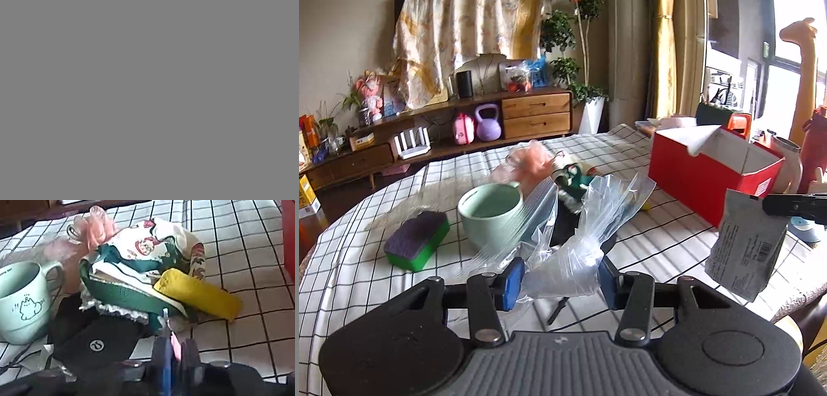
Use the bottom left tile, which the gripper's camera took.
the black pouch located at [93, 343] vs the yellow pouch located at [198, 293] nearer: black pouch
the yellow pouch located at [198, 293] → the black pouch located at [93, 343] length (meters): 0.13
